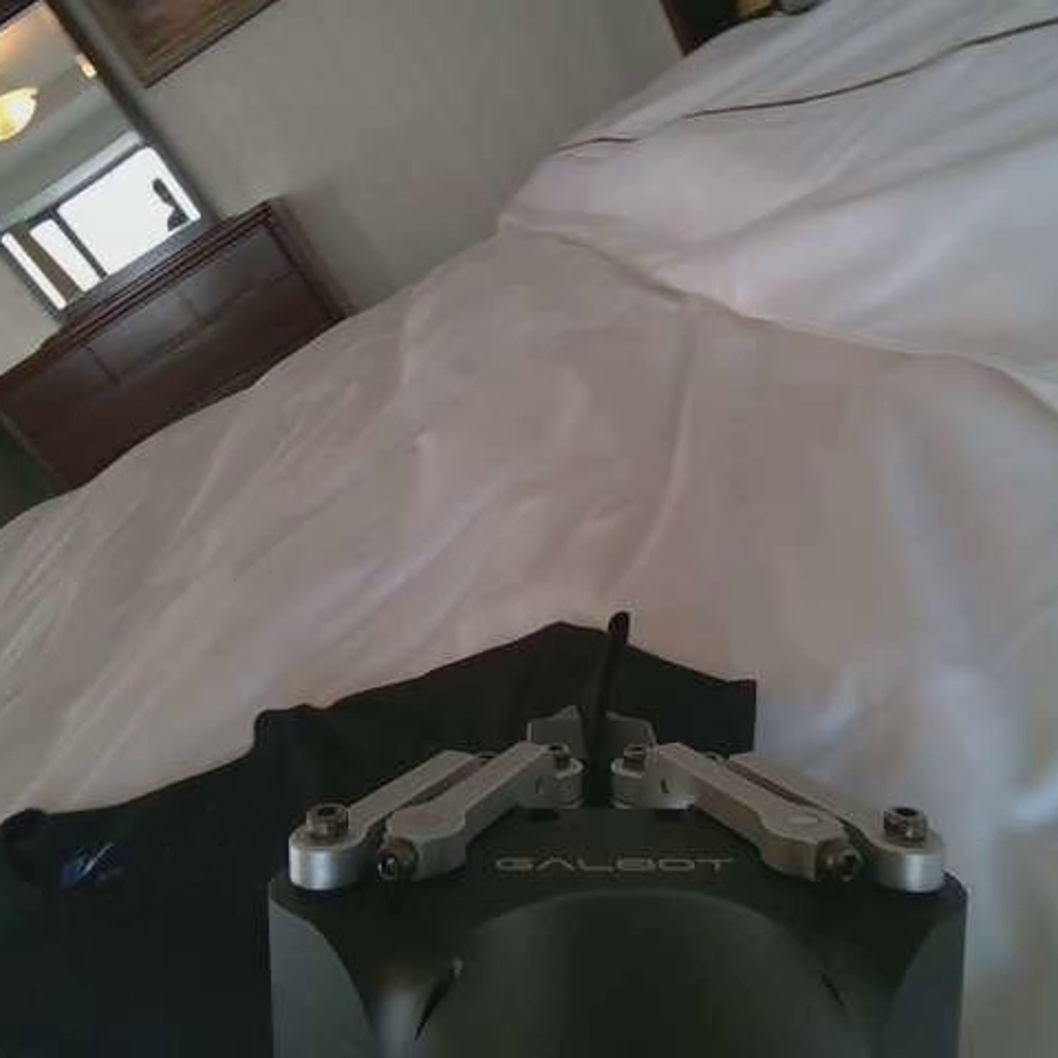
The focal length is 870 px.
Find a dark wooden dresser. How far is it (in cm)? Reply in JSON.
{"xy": [236, 298], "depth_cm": 276.8}
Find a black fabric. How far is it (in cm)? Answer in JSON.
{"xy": [100, 931], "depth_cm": 35.4}
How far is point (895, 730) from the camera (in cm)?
24.0
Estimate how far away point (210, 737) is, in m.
0.458
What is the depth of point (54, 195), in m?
2.945
